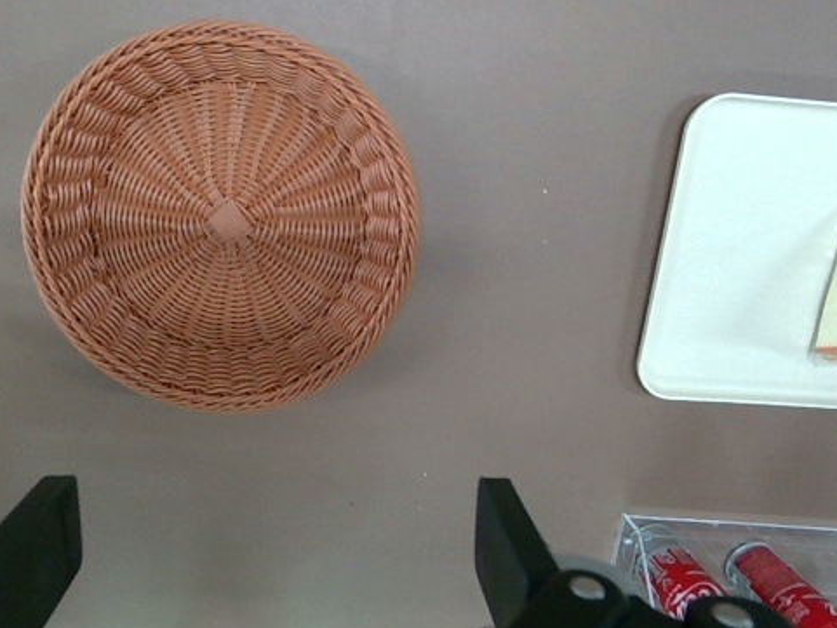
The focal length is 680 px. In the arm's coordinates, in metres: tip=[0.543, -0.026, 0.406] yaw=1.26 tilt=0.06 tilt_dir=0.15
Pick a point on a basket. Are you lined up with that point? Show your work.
Basket: at (221, 200)
Spot straight below the gripper: (302, 232)
Error right in the picture ≈ -0.064 m
Error up in the picture ≈ 0.027 m
Picture right, in the arm's axes = (cos(yaw), sin(yaw)) = (cos(1.26), sin(1.26)) = (0.306, 0.952)
Picture up, in the arm's axes = (-sin(yaw), cos(yaw)) = (-0.952, 0.306)
Move = error right × picture right + error up × picture up = -0.064 × (0.306, 0.952) + 0.027 × (-0.952, 0.306) = (-0.045, -0.053) m
Target = tip + move = (0.543, -0.026) + (-0.045, -0.053) = (0.498, -0.079) m
Distance to move = √((-0.045)² + (-0.053)²) = 0.070 m
Lined up (within 0.02 m)? 0.070 ≥ 0.02, so no
